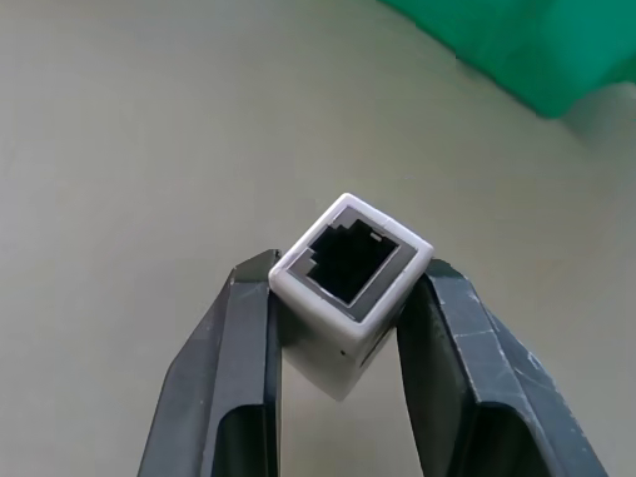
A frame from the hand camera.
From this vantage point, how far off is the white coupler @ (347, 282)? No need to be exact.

8 cm

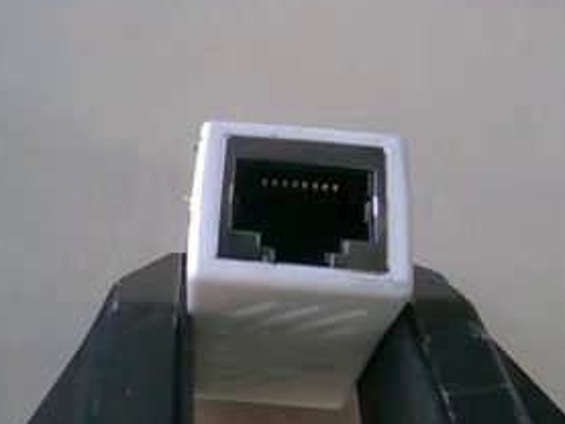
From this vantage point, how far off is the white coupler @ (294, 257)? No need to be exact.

9 cm

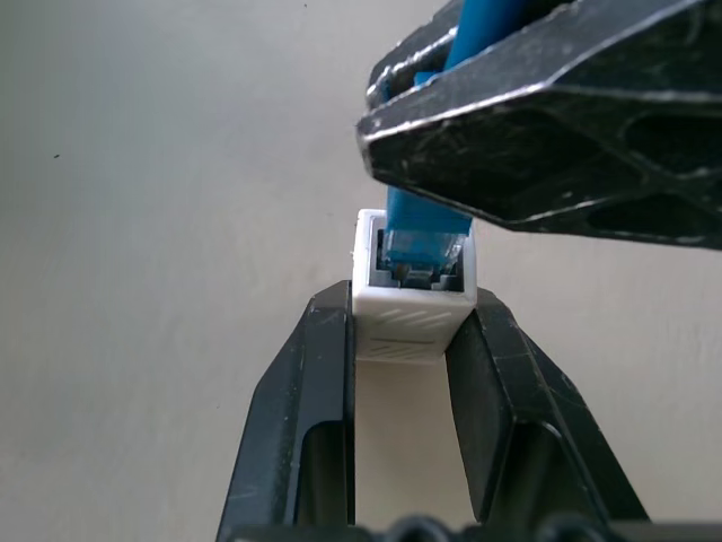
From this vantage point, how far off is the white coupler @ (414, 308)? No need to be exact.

8 cm

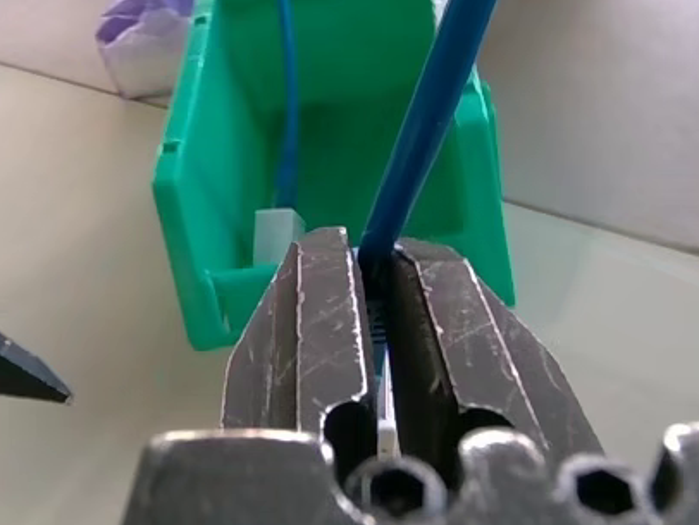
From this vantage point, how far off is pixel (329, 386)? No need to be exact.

6 cm

